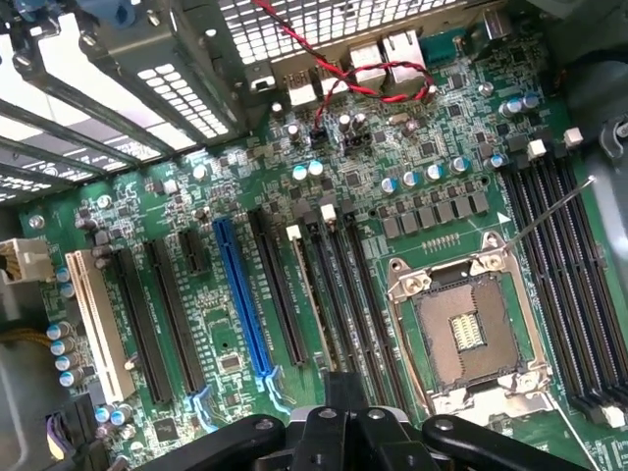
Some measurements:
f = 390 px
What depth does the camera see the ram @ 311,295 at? 21.7 cm
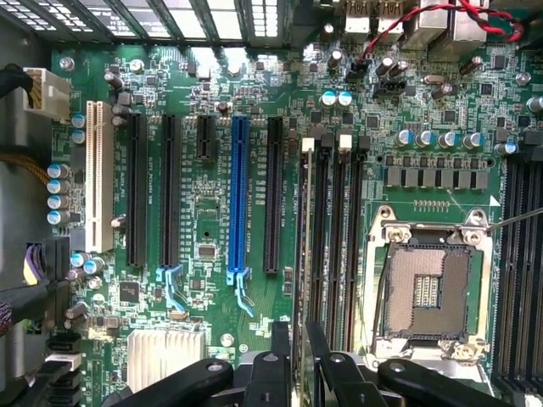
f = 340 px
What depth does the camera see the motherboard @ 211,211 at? 20.3 cm
